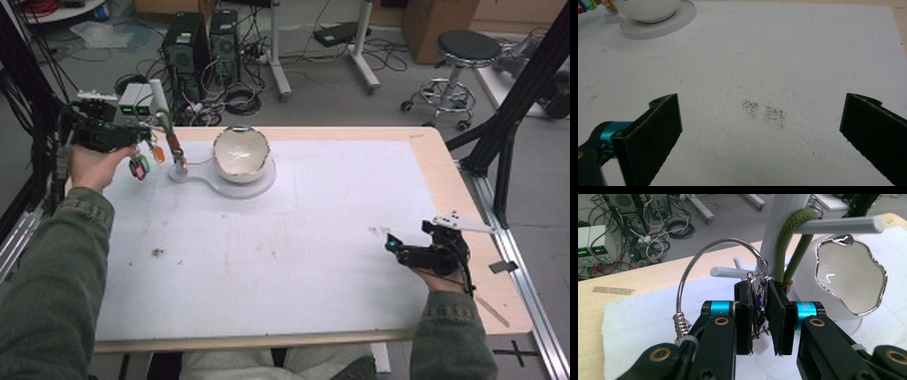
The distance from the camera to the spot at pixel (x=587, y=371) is 0.22 m.
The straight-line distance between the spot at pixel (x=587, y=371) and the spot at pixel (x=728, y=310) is 0.26 m.
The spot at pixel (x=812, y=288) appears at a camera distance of 0.23 m.
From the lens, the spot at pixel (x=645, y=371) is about 0.05 m away.
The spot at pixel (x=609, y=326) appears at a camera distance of 0.24 m.
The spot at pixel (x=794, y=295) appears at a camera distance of 0.30 m.
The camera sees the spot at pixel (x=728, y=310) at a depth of 0.08 m.
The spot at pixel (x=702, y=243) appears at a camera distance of 1.32 m.
